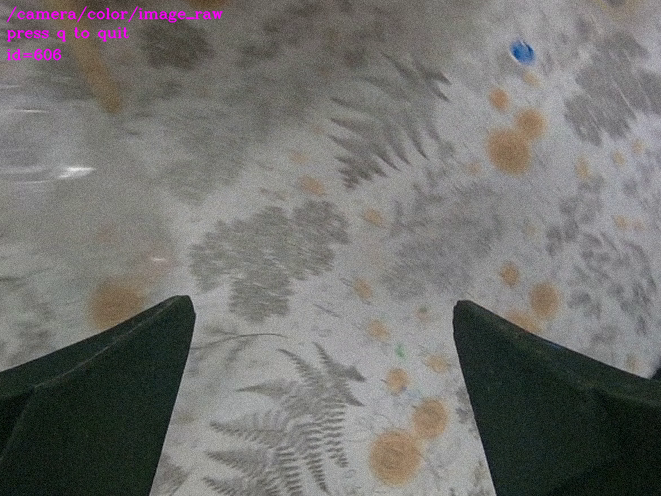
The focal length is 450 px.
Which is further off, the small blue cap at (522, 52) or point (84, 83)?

The small blue cap at (522, 52).

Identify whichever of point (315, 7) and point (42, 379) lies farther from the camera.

Point (315, 7).

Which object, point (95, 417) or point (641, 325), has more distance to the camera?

Point (641, 325).

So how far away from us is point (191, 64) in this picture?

Approx. 38.1cm.

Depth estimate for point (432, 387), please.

Approx. 35.4cm.

